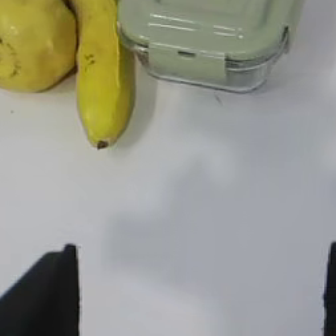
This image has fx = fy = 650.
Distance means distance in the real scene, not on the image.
* **Euclidean the spot at pixel (93, 111)–the spot at pixel (200, 174):** 2.9 inches
* **Euclidean the spot at pixel (312, 112)–the spot at pixel (26, 138):** 7.1 inches
* **Euclidean the spot at pixel (272, 302)–the spot at pixel (53, 149):** 6.5 inches
* **the spot at pixel (26, 138) observed depth:** 16.3 inches
* **the spot at pixel (203, 233) range from camera:** 14.3 inches
* **depth at the spot at pixel (312, 112):** 15.6 inches
* **closer: the spot at pixel (272, 302) or the spot at pixel (53, 149):** the spot at pixel (272, 302)
* **sensor-to-spot at pixel (200, 174) distance:** 15.1 inches
